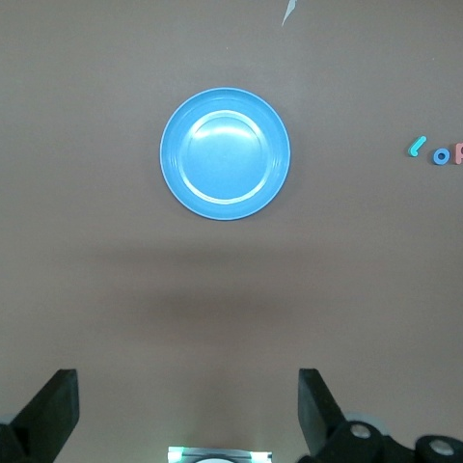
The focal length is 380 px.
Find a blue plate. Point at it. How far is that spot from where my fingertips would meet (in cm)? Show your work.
Where the fingertips would meet: pixel (189, 377), depth ~ 16.4 cm
Blue plate: pixel (224, 156), depth ~ 58.3 cm
Forward = object depth - fingertip depth = 58.3 - 16.4 = 41.9 cm
Right of the fingertips ~ 2.7 cm
Down from the fingertips ~ -18.5 cm
Straight-line distance = sqrt(forward**2 + right**2 + down**2) = sqrt(41.9**2 + 2.7**2 + (-18.5)**2) = 45.9 cm
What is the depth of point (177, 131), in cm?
56.9
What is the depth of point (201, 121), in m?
0.573
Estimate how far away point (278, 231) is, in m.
0.613
